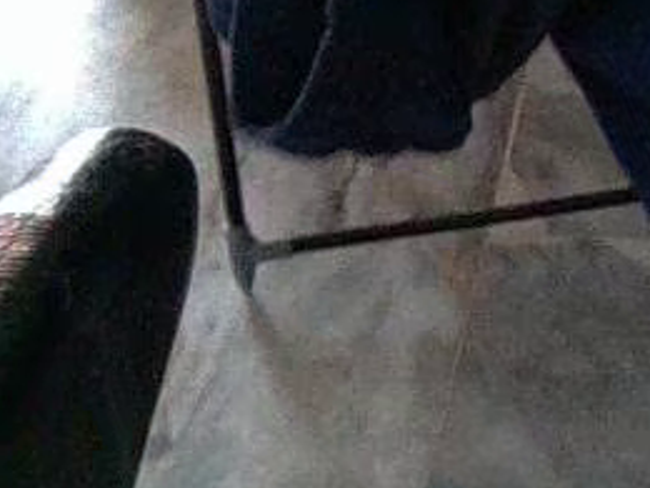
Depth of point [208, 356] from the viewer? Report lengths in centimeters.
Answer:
I'd say 92.7 cm.
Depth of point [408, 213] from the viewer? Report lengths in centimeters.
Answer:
I'd say 101.5 cm.
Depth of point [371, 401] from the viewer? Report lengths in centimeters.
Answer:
I'd say 88.7 cm.
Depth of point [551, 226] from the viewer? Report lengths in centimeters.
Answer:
I'd say 99.4 cm.
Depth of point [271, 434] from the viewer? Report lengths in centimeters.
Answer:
I'd say 87.6 cm.
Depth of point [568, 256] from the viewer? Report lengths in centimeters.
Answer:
I'd say 96.8 cm.
